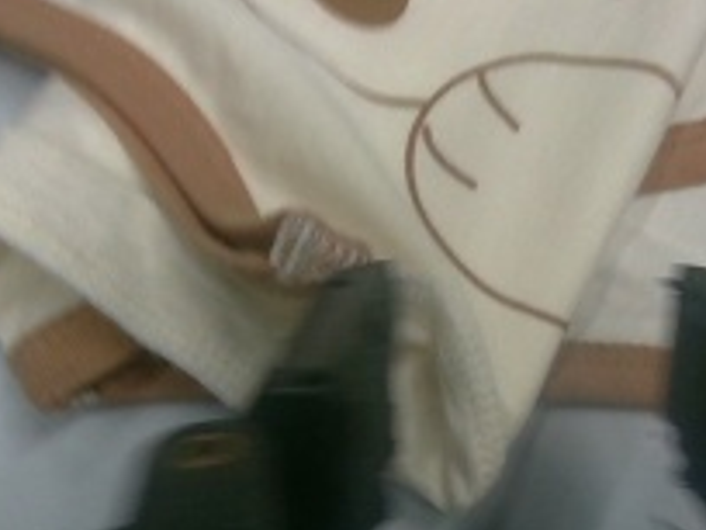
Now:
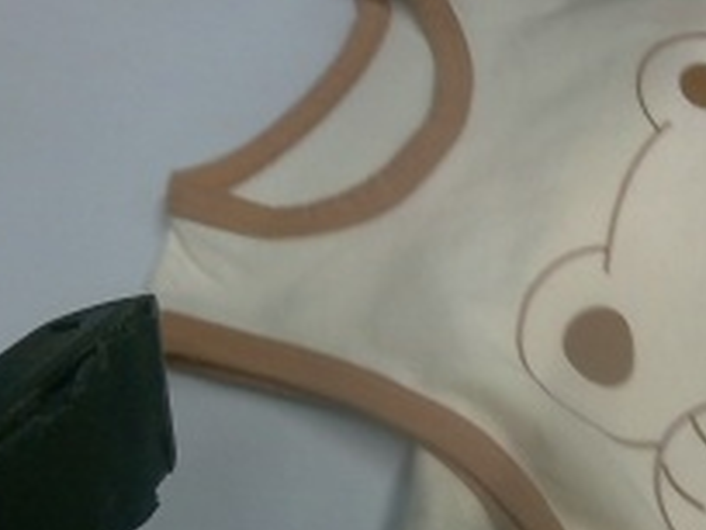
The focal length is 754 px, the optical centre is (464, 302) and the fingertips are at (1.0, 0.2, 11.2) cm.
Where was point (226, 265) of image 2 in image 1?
out of view
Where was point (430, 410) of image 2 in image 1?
[80, 25]
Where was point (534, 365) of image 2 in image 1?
out of view
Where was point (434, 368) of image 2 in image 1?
out of view
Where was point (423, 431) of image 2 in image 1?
[59, 49]
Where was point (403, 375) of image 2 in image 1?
out of view
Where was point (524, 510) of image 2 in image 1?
[174, 145]
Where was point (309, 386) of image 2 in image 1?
out of view
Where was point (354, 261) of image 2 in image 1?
out of view
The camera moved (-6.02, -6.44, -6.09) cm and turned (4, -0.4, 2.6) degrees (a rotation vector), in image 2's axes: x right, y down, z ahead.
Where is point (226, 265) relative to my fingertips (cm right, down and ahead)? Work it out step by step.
Same point in image 1: out of view, so can't triangulate
Depth ≈ 21.9 cm
Right of the camera = (x - centre x) · depth / focal length = (226 - 464) · 21.9 / 754 = -6.9 cm
Down from the camera = (y - centre y) · depth / focal length = (265 - 302) · 21.9 / 754 = -1.1 cm
Offset = (right, down, depth) - fingertips = (-6.9, -1.1, 21.9) - (1.0, 0.2, 11.2) = (-7.9, -1.3, 10.7) cm
Between the fingers? no
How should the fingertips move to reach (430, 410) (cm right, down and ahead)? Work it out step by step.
Same point in image 1: (80, 25)
Lens distortion: small
Corrected for the turn = (80, 25) rotated by (-4, 0.4, -2.6) degrees = (84, 101)
Disparity in x = 84 - 430 = -346 px
Pixels from centre = 84 - 464 = -380 px
Depth = (focal length · move right - pixels from centre · move ahead) / disparity = (754 · (-6.02) - (-380) · (-6.09)) / (-346) = (-4539.08 - 2314.2) / (-346) = -6853.28 / (-346) = 19.8 cm
Right of the camera = (x - centre x) · depth / focal length = (430 - 464) · 19.8 / 754 = -0.9 cm
Down from the camera = (y - centre y) · depth / focal length = (410 - 302) · 19.8 / 754 = 2.8 cm
Offset = (right, down, depth) - fingertips = (-0.9, 2.8, 19.8) - (1.0, 0.2, 11.2) = (-1.9, 2.6, 8.6) cm
Between the fingers? no
